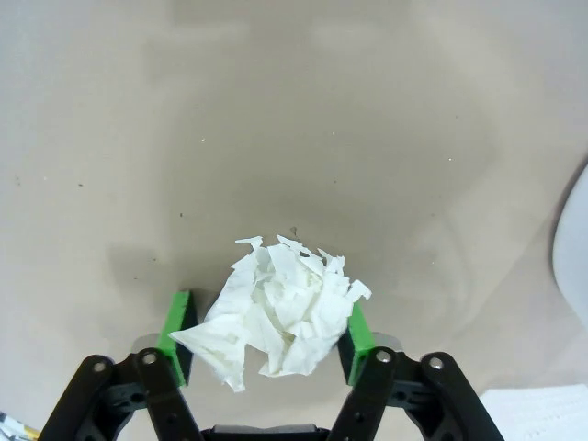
Q: Which is further off, the wad located at (277, 313) or pixel (140, 386)?
A: the wad located at (277, 313)
Q: At what distance from the camera does pixel (160, 92) appear?
A: 9.7cm
Q: Depth ordering question: pixel (35, 301) in front of pixel (66, 105) relative to the camera? Write 1 for yes and 0 for no.
A: 0
Q: Please tell me the depth of pixel (465, 139) as seen from the camera.
A: 10.8cm
